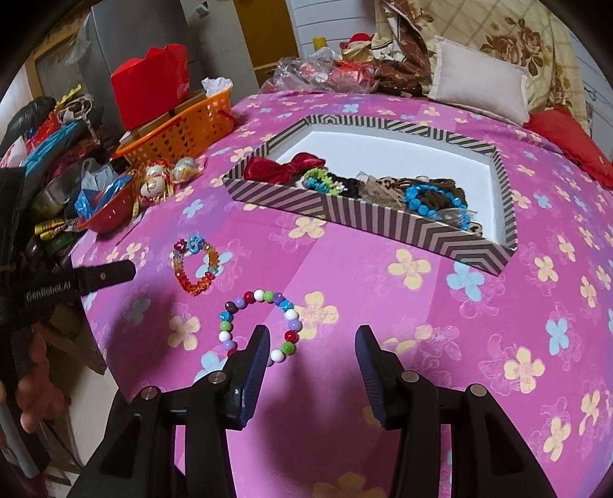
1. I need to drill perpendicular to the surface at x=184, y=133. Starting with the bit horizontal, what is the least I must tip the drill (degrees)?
8 deg
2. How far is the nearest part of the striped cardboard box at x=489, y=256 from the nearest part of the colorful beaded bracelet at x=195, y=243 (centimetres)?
6.7 cm
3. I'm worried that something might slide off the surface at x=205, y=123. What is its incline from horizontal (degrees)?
82 deg
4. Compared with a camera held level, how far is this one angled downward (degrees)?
47 deg
